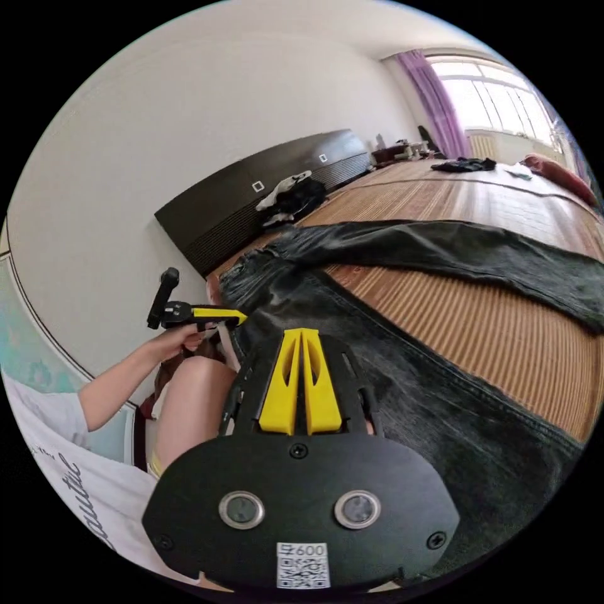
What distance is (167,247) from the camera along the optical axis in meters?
1.02

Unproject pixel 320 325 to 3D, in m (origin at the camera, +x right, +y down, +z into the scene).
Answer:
(0.032, 0.030, 0.307)

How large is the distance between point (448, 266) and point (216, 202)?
1.43m

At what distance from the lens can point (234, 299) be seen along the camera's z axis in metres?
0.52

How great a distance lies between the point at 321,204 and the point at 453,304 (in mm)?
1054

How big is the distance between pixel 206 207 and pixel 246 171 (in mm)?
432

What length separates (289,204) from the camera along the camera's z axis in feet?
2.99

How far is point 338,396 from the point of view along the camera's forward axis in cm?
6.9

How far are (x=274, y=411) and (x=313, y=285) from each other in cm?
34.9

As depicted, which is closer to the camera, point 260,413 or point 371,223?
point 260,413

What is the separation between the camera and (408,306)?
0.25 metres

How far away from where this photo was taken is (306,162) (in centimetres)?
130.6

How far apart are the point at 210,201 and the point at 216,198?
5.3 centimetres

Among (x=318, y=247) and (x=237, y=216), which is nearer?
(x=318, y=247)

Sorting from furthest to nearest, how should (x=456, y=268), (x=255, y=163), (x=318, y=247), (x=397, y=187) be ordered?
(x=255, y=163) → (x=397, y=187) → (x=318, y=247) → (x=456, y=268)

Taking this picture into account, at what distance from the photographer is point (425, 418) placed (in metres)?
0.14

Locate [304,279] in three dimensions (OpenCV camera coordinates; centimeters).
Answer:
(0.7, -7.3, 43.4)

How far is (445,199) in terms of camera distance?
0.43 meters

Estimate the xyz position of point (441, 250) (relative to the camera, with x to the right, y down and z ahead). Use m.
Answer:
(0.284, -0.119, 0.280)

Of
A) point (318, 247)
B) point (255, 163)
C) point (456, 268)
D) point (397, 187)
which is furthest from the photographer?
point (255, 163)

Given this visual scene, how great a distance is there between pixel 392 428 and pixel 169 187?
1.66 meters

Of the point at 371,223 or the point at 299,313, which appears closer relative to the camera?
the point at 299,313

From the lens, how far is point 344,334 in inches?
10.75
